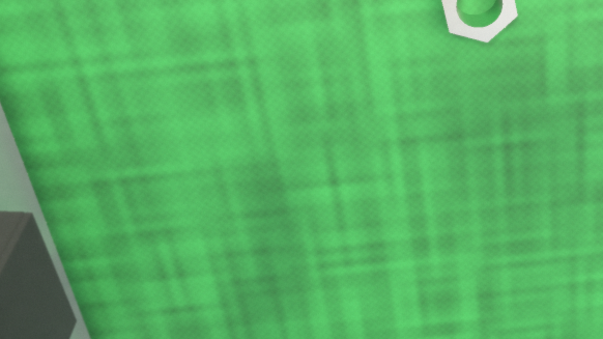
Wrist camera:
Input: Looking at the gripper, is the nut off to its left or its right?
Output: Right
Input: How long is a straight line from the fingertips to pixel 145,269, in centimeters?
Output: 14.1 cm
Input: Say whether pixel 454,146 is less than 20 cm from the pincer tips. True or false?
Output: True
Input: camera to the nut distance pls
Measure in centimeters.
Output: 19.3 cm
